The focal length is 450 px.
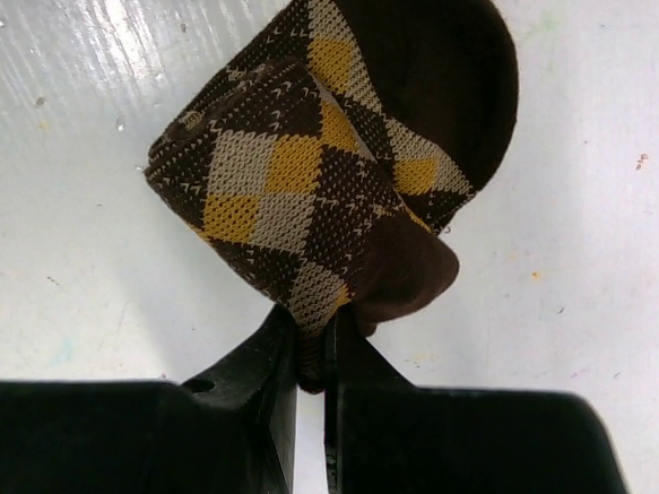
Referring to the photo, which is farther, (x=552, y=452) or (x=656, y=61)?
(x=656, y=61)

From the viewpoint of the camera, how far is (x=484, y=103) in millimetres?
129

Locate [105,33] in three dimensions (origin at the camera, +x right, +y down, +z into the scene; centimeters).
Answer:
(-6.7, -6.4, 13.1)

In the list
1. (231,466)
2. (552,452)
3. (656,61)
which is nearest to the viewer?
(552,452)

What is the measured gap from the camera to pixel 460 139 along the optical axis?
13.2cm

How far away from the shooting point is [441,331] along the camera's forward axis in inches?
7.17

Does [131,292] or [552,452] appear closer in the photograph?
[552,452]

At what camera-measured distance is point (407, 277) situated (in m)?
0.129

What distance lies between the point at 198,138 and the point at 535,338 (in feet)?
0.521

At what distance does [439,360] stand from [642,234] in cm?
9.5

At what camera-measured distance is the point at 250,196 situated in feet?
0.344

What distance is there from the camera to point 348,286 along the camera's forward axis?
0.378 feet

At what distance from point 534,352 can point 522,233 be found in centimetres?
5.7

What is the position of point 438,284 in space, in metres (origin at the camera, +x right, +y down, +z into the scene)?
(0.035, 0.012, 0.142)

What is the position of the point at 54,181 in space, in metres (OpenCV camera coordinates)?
(-0.091, -0.022, 0.146)

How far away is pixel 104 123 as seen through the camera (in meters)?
0.141

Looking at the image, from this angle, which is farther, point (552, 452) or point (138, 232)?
point (138, 232)

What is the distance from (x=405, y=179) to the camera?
0.130 metres

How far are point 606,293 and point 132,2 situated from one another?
20.2 centimetres

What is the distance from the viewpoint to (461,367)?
0.190m

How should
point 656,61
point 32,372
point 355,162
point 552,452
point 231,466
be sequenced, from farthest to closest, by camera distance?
point 32,372 > point 656,61 > point 355,162 > point 231,466 > point 552,452

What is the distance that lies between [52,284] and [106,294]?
1.9cm
